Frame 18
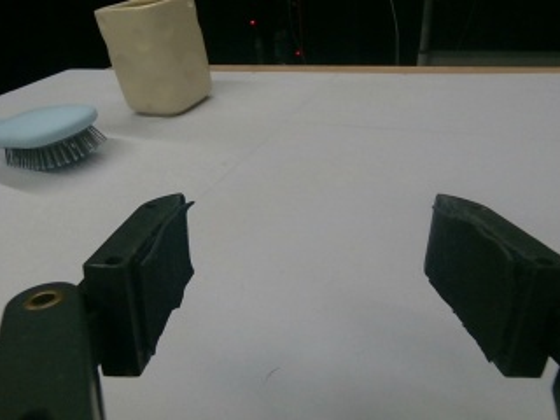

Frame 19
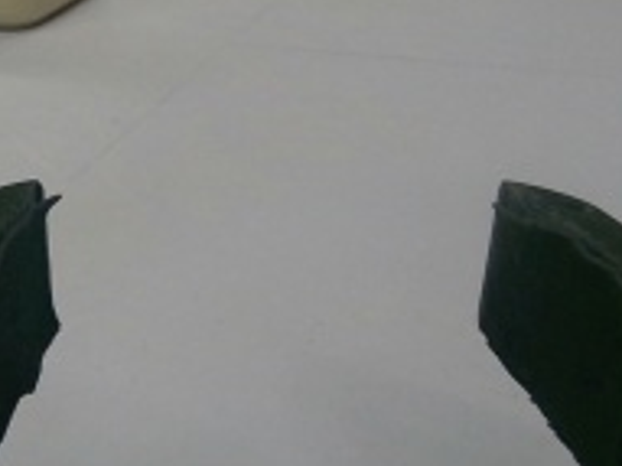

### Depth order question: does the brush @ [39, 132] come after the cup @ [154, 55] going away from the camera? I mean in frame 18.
Nope.

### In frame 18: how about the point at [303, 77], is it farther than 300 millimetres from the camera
Yep.

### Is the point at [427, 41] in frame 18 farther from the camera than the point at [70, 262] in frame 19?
Yep.

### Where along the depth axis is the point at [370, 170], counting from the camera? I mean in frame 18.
266 millimetres.

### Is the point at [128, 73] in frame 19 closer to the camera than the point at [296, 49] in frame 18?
Yep.

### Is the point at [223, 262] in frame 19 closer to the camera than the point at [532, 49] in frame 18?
Yep.

